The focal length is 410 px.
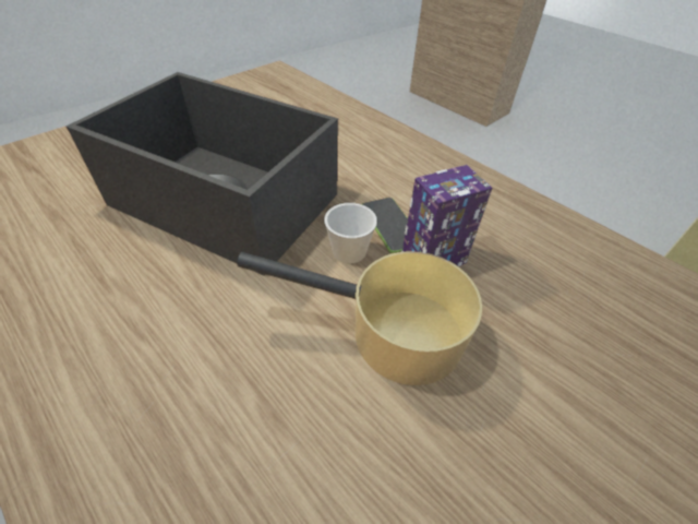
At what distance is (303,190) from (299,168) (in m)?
0.05

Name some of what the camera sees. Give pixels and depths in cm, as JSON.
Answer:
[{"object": "box", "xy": [446, 213], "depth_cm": 60.4}, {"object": "cup", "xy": [350, 225], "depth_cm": 74.2}, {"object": "pot", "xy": [400, 311], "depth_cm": 64.9}, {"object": "phone", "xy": [388, 223], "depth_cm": 78.7}]

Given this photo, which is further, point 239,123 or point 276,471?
point 239,123

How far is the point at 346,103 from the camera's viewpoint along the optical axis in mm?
1138

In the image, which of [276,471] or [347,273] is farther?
[347,273]

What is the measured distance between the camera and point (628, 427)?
1.763 feet

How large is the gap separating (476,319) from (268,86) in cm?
96.0

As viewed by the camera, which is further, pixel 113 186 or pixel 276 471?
pixel 113 186

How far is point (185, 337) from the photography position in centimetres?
61.0

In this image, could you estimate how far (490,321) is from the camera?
2.121ft

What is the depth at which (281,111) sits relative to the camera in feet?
2.53

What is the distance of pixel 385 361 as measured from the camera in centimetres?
54.4

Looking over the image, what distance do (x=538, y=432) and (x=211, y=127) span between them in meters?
0.83

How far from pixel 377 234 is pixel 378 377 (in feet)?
0.96

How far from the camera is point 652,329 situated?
64.6 centimetres

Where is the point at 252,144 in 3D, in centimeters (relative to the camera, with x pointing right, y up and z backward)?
(-20.4, 24.8, -86.5)

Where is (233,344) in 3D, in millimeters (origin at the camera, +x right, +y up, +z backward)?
(-170, -122, -604)

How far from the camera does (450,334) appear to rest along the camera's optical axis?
62.3cm
